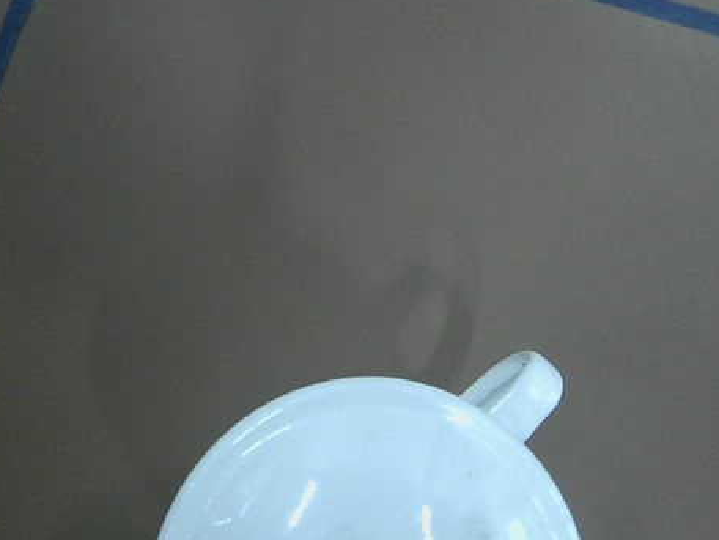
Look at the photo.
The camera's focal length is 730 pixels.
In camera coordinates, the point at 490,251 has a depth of 0.301 m.
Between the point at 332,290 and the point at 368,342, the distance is 0.025 m.
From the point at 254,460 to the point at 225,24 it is 0.195 m.
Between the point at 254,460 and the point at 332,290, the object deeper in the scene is the point at 332,290.
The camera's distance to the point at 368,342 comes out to 0.295 m.
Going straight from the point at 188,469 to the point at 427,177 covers 0.151 m.
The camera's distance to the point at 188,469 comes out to 0.287 m.
